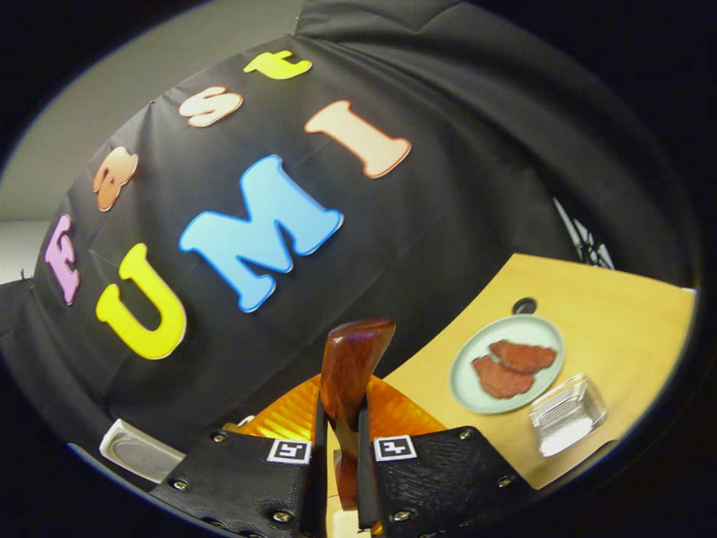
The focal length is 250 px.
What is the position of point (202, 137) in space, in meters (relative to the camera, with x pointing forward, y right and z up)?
(0.496, -0.446, 0.447)

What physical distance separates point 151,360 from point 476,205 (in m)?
1.064

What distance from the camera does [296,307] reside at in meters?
0.544

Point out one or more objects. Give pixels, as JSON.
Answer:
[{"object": "light wooden tabletop", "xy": [606, 314]}]

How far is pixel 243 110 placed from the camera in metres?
0.515

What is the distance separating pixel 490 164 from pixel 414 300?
1.594 ft

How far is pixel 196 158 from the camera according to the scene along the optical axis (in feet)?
1.622

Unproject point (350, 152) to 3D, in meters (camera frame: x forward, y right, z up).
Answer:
(0.553, -0.014, 0.341)

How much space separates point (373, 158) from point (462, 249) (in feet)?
1.142

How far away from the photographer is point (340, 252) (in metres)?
0.557

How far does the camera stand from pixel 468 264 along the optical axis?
59.1 cm

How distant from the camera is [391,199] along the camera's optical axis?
0.567 m

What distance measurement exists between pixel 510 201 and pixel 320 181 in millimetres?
524

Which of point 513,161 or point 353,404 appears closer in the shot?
point 353,404

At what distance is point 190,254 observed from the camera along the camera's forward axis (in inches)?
19.56

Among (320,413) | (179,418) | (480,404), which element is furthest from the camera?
(179,418)

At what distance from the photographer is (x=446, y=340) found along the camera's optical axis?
1.568 ft

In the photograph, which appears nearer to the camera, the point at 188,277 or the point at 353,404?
the point at 353,404
